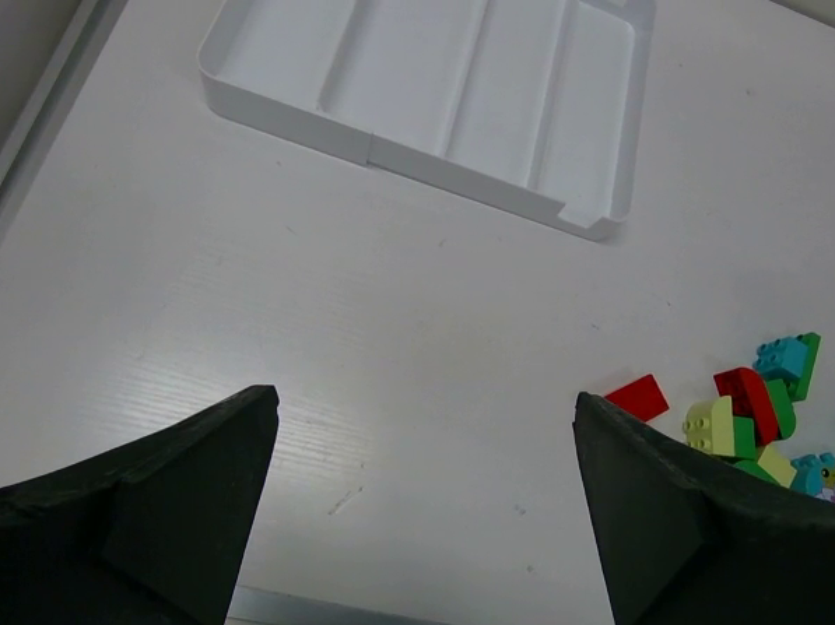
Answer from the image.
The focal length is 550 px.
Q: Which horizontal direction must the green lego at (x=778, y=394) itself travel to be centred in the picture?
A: Left
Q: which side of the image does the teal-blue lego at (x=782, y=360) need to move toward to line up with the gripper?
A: Left
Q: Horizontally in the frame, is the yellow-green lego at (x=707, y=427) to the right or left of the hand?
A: Right
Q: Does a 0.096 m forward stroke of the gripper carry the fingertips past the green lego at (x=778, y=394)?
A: No
